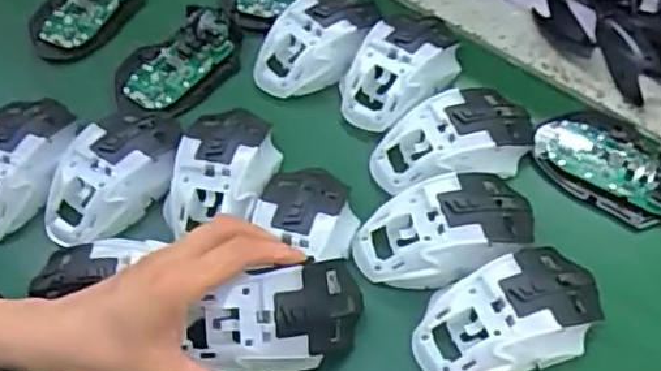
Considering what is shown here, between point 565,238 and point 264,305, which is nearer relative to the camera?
point 264,305

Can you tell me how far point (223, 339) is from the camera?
0.421 meters

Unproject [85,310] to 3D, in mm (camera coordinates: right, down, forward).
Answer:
(-129, 66, 394)

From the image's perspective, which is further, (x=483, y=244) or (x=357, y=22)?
(x=357, y=22)

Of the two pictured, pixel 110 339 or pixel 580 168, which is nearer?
pixel 110 339

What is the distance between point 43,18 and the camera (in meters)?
0.613

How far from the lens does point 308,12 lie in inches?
22.78

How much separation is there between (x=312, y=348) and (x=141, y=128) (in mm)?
215

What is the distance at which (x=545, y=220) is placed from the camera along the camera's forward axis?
493 millimetres

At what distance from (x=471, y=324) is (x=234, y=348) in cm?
14.0

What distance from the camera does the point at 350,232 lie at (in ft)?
1.672

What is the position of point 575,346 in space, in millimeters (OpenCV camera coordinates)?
(145, 96, 454)

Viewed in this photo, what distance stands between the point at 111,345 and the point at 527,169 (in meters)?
0.305

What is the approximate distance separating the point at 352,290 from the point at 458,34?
0.780 feet

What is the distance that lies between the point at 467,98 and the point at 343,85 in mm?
93

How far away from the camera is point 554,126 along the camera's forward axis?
54.8cm

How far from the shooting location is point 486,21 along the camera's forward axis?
2.014 feet

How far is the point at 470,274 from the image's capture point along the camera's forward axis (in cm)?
46.1

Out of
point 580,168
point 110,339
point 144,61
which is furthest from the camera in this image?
point 144,61

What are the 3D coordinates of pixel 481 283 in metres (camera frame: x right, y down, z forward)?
(0.090, 0.058, 0.454)

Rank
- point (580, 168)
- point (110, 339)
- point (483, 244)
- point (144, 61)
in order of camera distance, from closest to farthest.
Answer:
point (110, 339) < point (483, 244) < point (580, 168) < point (144, 61)

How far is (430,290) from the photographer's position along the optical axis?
1.587 feet
